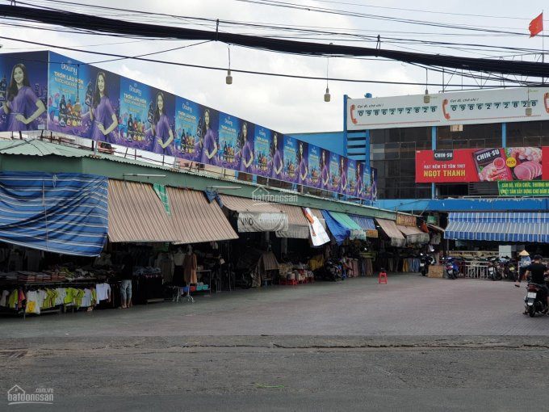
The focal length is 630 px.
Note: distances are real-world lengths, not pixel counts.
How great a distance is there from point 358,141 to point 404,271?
18.9 meters

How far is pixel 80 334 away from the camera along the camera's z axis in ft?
42.0

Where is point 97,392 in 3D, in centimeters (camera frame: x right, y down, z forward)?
(-218, 229, 772)

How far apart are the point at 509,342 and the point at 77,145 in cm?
1191

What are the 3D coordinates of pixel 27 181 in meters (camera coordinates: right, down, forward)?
(-6.18, -0.61, 15.66)

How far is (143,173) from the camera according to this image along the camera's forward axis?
1817 centimetres

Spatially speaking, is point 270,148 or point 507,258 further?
point 507,258

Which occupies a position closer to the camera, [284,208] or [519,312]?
[519,312]

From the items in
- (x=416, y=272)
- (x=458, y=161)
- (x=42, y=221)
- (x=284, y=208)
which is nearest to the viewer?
(x=42, y=221)

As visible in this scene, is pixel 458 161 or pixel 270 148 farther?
pixel 458 161

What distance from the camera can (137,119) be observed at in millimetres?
18688

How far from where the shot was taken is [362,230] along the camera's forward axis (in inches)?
1256

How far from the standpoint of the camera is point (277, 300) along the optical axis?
806 inches

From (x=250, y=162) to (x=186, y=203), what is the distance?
5.87 metres

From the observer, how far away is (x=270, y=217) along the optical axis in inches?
896

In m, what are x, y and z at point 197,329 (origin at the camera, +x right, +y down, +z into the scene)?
(-1.71, 2.74, 13.95)

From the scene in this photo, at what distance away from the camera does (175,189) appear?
19734mm

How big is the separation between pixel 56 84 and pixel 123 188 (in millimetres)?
3255

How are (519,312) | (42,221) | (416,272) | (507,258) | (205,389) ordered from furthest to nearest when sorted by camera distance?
(416,272)
(507,258)
(519,312)
(42,221)
(205,389)

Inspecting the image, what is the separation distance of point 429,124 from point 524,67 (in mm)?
41452

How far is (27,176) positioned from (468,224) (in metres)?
33.7

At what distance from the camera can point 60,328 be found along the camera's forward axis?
13609 mm

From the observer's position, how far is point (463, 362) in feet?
33.7
